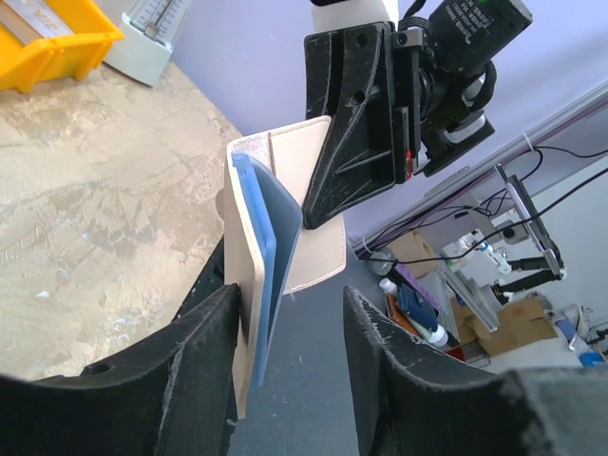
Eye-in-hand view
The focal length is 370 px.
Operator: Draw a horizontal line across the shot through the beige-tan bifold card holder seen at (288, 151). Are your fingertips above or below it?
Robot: The fingertips appear below the beige-tan bifold card holder seen at (288, 151) in the shot.
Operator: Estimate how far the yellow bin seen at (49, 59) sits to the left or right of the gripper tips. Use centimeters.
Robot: Just about 25.7 centimeters to the left.
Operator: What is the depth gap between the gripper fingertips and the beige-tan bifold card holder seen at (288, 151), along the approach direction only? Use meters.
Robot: Close to 0.079 meters.
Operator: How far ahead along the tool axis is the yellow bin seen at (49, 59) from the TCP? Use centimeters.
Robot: Looks like 30.3 centimeters.
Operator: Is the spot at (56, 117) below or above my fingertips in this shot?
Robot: In the shot, the spot at (56, 117) is above the fingertips.
